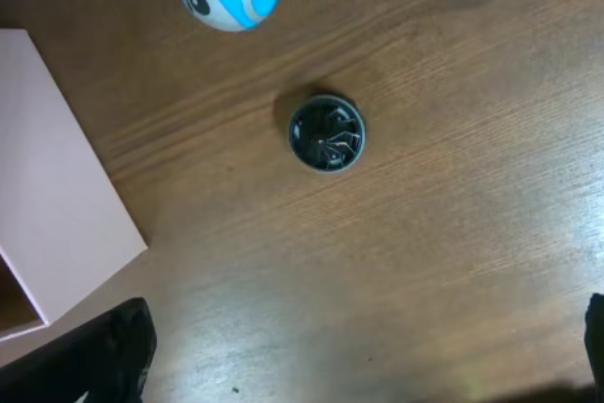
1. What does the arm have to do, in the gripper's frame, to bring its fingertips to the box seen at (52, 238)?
18.9 cm to the left, 7.7 cm down, 14.3 cm forward
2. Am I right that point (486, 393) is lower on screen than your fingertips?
Yes
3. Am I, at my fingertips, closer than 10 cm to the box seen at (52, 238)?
No
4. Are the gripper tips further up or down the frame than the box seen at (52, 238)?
Down
